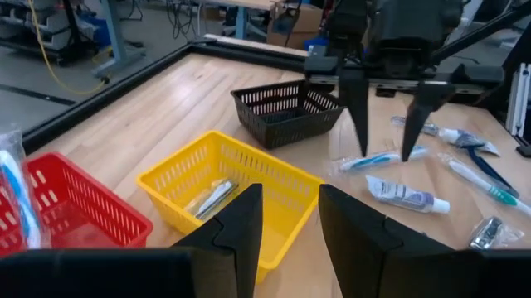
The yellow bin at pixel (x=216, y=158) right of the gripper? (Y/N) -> N
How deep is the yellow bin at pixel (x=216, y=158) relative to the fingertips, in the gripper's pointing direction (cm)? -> 21.1 centimeters
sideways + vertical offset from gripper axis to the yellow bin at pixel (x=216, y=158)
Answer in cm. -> left 7.3 centimeters, down 6.5 centimeters
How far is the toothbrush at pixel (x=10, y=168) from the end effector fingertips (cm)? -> 25.0 centimeters
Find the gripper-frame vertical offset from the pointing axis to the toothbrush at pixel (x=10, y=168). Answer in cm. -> down 3.3 centimeters
